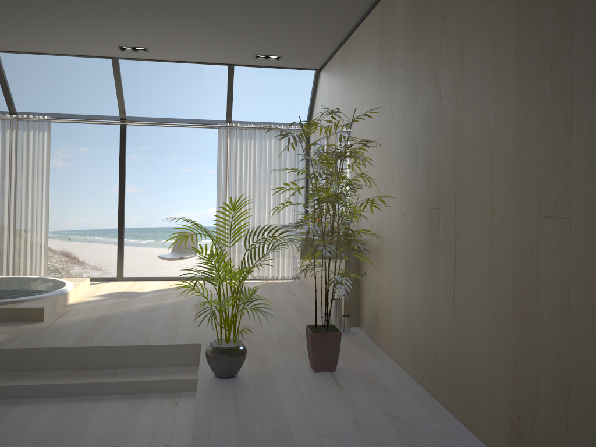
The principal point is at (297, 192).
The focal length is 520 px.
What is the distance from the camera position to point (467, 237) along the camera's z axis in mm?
2616

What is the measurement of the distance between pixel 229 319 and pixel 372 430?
1333mm

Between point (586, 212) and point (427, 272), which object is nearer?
point (586, 212)

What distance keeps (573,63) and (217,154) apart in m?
5.40

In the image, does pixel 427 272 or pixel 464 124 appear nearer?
pixel 464 124

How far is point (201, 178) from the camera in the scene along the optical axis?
17.0 m

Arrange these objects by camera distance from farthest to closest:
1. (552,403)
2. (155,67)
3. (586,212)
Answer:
(155,67), (552,403), (586,212)

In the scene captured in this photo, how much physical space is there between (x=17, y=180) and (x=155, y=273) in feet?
35.1

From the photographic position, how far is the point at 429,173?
10.2 feet

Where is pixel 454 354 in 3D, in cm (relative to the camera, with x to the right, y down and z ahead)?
(83, 86, 273)

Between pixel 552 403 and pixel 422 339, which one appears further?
pixel 422 339

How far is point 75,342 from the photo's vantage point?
393 cm

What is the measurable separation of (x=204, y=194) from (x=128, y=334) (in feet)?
42.7

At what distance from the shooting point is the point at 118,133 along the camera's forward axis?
53.8 ft

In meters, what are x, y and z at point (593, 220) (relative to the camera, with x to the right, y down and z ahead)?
(1.00, 0.10, 1.75)

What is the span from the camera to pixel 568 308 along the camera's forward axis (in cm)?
186

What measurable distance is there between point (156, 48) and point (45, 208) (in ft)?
8.46

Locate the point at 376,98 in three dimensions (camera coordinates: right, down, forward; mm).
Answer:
(634, -761, 4173)

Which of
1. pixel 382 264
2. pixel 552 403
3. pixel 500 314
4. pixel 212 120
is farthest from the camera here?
pixel 212 120

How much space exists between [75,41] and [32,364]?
3.38 m

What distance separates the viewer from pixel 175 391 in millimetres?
3658

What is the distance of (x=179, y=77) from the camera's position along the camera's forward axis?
1692 centimetres

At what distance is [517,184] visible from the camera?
2196 mm
